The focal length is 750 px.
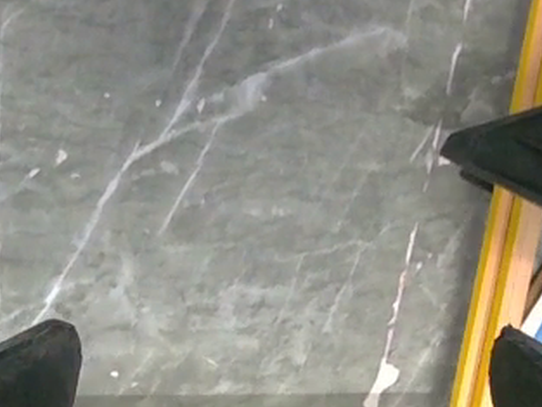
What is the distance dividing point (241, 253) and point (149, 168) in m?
0.06

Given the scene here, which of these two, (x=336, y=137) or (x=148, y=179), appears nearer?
(x=148, y=179)

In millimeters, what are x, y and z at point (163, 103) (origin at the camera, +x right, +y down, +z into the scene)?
(-48, -45, 343)

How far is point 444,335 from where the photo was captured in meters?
0.43

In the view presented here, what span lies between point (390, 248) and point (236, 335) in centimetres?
9.8

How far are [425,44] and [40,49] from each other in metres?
0.20

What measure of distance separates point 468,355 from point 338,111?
166 millimetres

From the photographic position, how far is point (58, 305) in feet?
1.09

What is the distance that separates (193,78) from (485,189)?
18.5cm

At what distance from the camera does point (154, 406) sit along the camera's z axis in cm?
35.6

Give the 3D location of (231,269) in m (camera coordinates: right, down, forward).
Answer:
(-0.019, 0.032, 0.366)

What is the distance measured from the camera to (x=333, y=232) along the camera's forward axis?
1.274ft

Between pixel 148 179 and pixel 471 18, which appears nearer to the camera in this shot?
pixel 148 179

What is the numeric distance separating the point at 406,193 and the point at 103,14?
0.18 m

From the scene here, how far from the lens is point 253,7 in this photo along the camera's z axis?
14.01 inches

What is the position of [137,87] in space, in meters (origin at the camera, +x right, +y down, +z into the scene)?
(-0.058, -0.051, 0.337)

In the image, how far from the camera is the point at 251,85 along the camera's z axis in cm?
36.0

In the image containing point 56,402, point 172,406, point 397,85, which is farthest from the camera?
point 397,85

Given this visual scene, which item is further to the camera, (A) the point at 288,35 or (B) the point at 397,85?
(B) the point at 397,85

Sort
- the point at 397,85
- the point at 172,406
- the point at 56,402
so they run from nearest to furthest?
the point at 56,402
the point at 172,406
the point at 397,85

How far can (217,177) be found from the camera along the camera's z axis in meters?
0.36

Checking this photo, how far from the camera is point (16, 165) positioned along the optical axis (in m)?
0.32

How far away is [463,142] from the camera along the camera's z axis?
0.35 m
